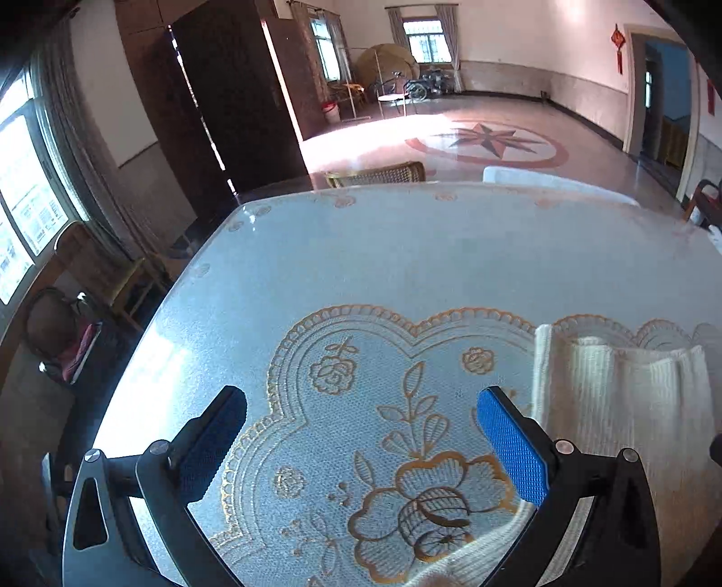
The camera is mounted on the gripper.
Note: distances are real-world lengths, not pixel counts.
dist the spot at pixel 204,407 to the spot at pixel 169,420: 6.2 centimeters.
distance the spot at pixel 531,123 to the spot at pixel 164,200: 485.9 centimeters.
camera-nearest of the spot at pixel 164,200 and the spot at pixel 455,495: The spot at pixel 455,495.
camera-to-spot at pixel 531,123 distance: 296.6 centimeters.
